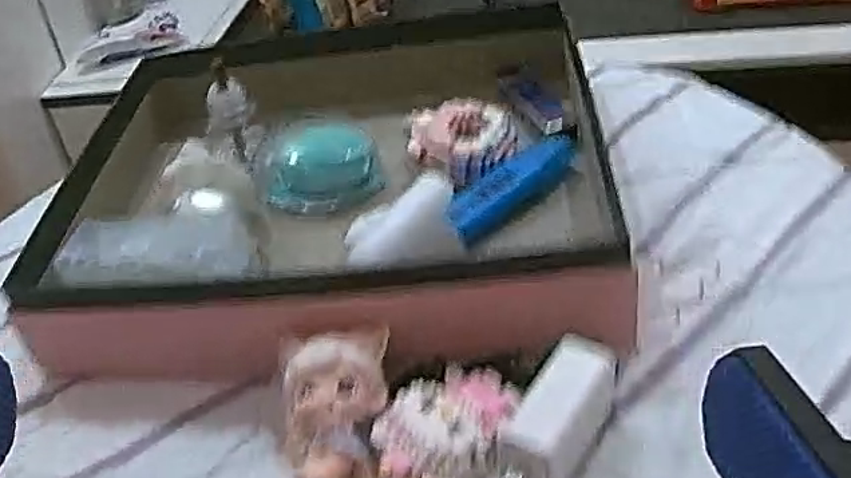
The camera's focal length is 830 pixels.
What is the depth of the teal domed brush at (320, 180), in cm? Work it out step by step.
Actual size ≈ 5.5 cm
Edge pixels: (305, 120), (330, 215)
Size in the image = √((330 − 305)² + (215 − 120)²) = 98 px
Depth = focal length × actual size / size in the image = 830 × 5.5 / 98 = 46.6 cm
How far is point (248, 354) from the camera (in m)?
0.347
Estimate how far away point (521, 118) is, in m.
0.482
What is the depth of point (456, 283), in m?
0.315
